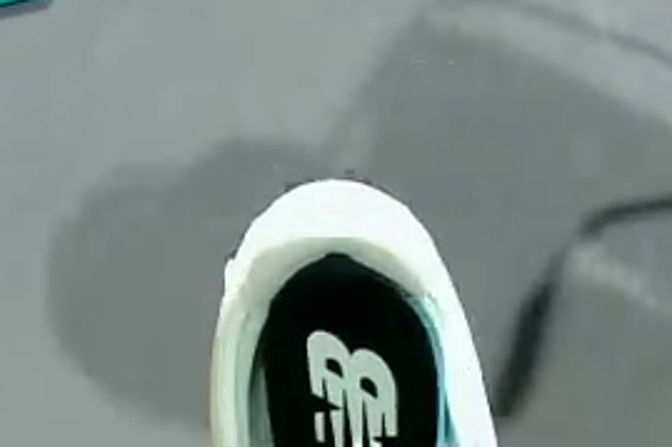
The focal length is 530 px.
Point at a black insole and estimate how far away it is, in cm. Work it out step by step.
Location: (345, 345)
Endpoints: (266, 384), (436, 356)
Apparent size = √((436 − 266)² + (384 − 356)²) = 172 px
Physical size ≈ 5.1 cm
Depth = focal length × physical size / apparent size = 530 × 5.1 / 172 = 15.7 cm
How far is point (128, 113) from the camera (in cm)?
23.3
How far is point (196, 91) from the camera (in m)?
0.237
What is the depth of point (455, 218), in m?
0.246
